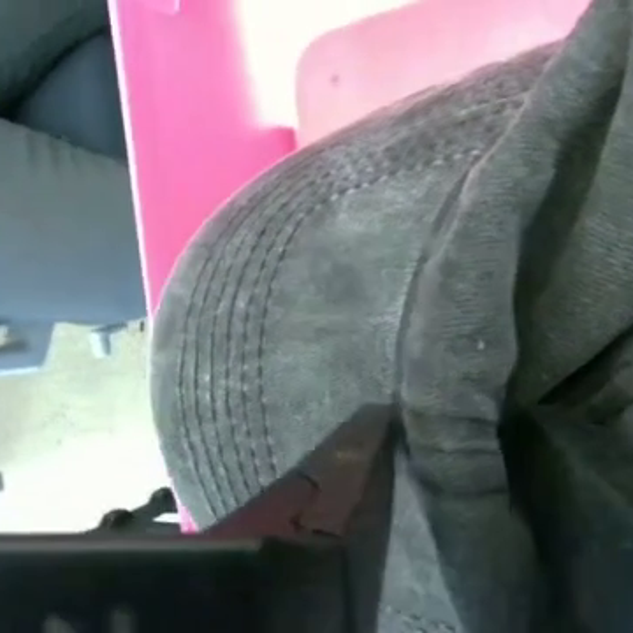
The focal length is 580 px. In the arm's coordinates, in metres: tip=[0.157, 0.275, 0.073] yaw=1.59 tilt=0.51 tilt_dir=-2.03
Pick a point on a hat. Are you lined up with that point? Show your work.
Hat: pixel (456, 422)
Going straight down, the gripper lands at: (458, 417)
Gap right in the picture ≈ 0.006 m
Gap up in the picture ≈ 0.005 m
Picture right, in the arm's axes = (cos(yaw), sin(yaw)) = (cos(1.59), sin(1.59)) = (-0.019, 1.000)
Picture up, in the arm's axes = (-sin(yaw), cos(yaw)) = (-1.000, -0.019)
Move = gap right × picture right + gap up × picture up = 0.006 × (-0.019, 1.000) + 0.005 × (-1.000, -0.019) = (-0.005, 0.006) m
Target = tip + move = (0.157, 0.275) + (-0.005, 0.006) = (0.152, 0.281) m
Distance to move = √((-0.005)² + 0.006²) = 0.008 m
Lined up (within 0.02 m)? 0.008 < 0.02, so yes
